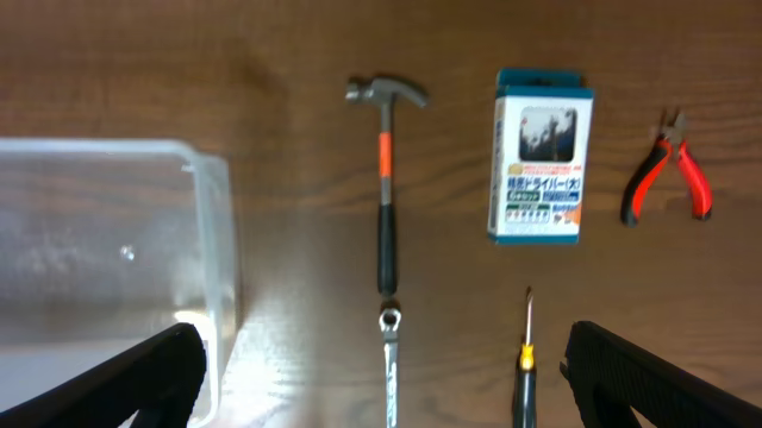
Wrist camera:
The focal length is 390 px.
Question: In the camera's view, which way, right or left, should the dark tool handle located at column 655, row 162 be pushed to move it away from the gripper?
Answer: right

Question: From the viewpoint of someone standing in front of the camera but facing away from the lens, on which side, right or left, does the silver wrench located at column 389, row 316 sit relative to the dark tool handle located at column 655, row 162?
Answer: left

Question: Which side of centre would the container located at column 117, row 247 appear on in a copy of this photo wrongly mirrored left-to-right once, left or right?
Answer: right

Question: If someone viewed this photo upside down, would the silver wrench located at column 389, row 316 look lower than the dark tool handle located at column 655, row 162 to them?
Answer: no

